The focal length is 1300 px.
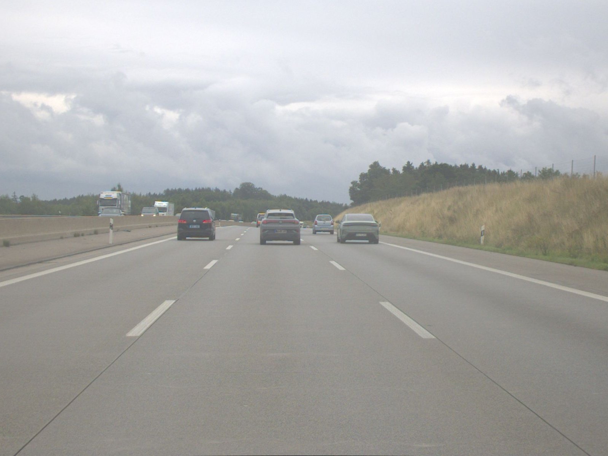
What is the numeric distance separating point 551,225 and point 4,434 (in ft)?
184

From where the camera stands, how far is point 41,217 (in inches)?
1892

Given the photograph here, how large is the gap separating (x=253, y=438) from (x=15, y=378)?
3.65 meters

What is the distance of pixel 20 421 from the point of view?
30.0 ft

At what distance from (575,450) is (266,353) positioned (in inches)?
227

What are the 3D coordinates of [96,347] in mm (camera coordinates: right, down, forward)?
(-2246, 1289, 14087)

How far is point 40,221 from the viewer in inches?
1877

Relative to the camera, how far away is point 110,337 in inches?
601

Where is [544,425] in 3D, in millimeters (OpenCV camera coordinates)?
(1723, 1404, 9337)

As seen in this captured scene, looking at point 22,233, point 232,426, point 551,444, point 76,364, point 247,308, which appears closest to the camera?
point 551,444

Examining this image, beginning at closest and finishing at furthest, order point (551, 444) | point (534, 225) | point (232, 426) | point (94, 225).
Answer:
point (551, 444) → point (232, 426) → point (94, 225) → point (534, 225)

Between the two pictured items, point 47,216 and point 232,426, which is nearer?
point 232,426

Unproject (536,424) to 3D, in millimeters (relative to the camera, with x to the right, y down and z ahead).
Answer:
(1666, 1402, 9355)

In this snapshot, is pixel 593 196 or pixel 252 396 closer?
pixel 252 396

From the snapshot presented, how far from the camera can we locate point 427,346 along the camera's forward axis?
14601 mm

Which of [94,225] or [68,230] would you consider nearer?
[68,230]

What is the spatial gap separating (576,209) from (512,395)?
51.8 meters

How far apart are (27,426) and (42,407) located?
87cm

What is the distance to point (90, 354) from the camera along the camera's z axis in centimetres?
1346

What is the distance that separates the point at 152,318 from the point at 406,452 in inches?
398

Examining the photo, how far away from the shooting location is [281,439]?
28.0 ft

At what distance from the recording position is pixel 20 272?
30322 millimetres

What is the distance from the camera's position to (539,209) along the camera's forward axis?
70.5 meters
